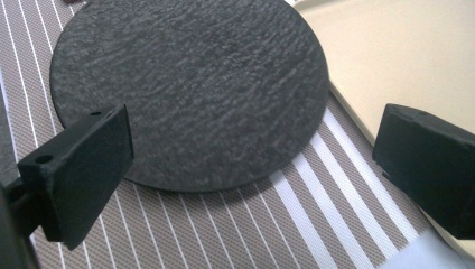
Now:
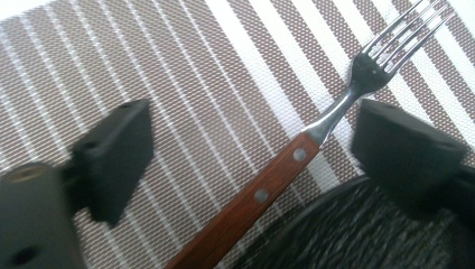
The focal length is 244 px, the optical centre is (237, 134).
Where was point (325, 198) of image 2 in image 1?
out of view
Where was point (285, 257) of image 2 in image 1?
out of view
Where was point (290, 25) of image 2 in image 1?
out of view
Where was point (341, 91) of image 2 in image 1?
out of view
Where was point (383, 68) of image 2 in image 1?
out of view
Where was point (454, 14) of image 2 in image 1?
out of view
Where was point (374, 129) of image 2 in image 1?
on the gripper
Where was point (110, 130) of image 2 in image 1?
on the gripper
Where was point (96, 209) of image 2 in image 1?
on the gripper
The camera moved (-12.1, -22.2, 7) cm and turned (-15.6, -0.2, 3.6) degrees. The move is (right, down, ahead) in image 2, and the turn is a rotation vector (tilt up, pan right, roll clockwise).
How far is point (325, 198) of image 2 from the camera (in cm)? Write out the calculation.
Match in image 1: out of view, so can't triangulate
Estimated depth ≈ 10.2 cm
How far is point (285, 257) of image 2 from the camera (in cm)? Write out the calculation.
Match in image 1: out of view, so can't triangulate
Estimated depth ≈ 9.9 cm
